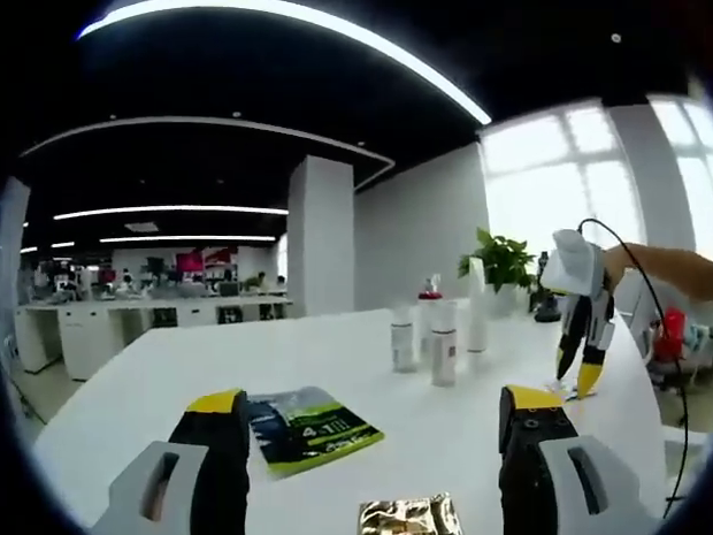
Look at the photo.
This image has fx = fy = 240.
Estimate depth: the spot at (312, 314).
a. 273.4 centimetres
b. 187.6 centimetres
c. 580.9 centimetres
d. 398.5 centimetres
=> a
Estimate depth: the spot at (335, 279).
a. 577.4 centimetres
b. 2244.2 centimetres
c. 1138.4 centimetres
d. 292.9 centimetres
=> d
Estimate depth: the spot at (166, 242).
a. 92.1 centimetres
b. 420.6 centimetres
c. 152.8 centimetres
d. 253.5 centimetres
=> b
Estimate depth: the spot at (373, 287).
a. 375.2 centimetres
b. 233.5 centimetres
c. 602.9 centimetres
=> a
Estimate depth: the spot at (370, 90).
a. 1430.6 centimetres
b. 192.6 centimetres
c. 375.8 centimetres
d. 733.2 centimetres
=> b
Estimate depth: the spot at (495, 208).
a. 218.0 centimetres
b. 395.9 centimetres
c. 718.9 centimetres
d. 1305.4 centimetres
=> a
